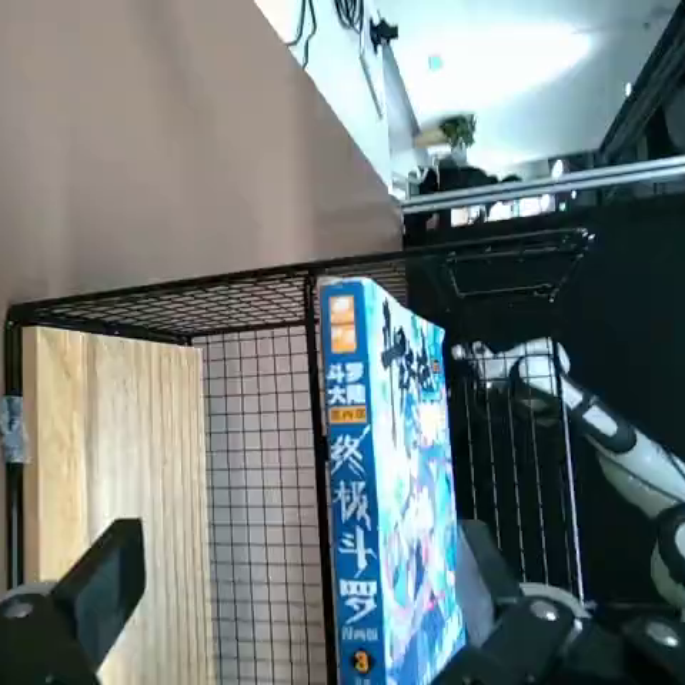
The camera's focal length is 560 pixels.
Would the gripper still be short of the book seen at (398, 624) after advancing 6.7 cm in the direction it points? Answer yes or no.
no

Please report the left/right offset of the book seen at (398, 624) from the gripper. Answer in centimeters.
Looks like 3.2 cm right.

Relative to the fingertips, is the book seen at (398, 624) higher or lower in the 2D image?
In the 2D image, the book seen at (398, 624) appears lower than the fingertips.

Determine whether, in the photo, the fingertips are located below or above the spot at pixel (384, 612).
In the photo, the fingertips are above the spot at pixel (384, 612).

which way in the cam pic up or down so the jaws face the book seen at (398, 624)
Nudge it down.

